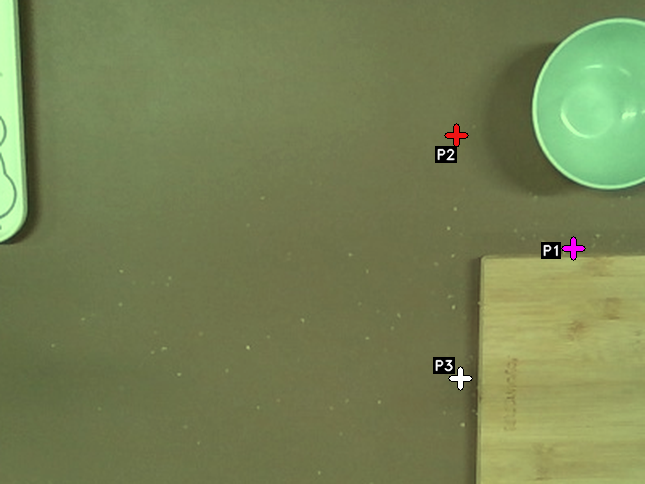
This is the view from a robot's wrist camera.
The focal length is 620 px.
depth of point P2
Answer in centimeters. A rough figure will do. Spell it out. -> fifty-one centimetres
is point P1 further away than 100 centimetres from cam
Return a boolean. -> false
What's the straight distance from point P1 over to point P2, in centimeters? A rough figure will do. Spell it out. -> fourteen centimetres
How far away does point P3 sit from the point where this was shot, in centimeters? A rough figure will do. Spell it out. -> fifty-three centimetres
